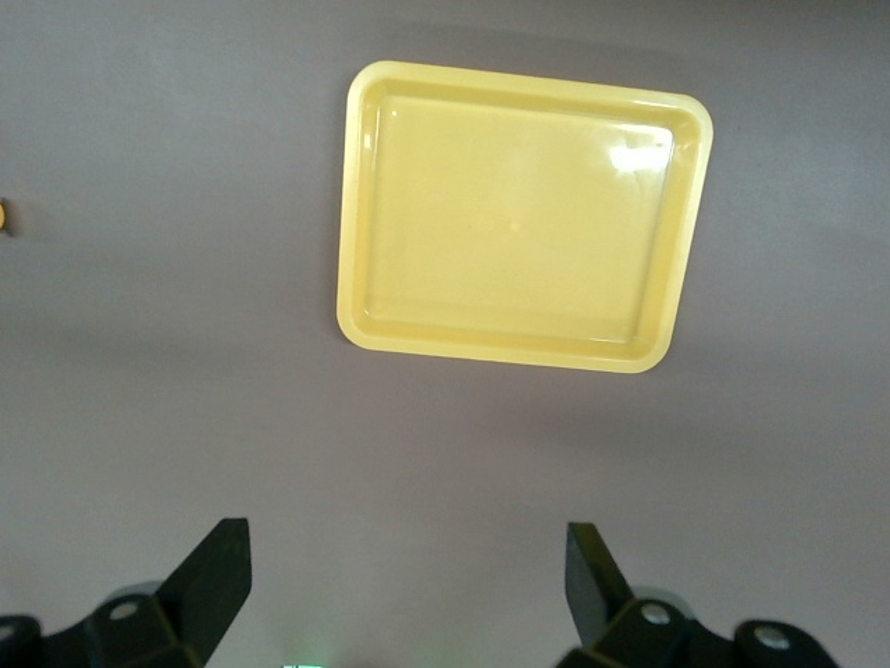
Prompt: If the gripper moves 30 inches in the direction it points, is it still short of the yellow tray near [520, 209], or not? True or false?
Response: False.

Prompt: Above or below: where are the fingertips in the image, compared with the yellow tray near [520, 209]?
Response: Below.

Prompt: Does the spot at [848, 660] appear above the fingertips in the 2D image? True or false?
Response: False.

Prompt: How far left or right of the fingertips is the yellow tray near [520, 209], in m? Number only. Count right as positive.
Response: 0.086

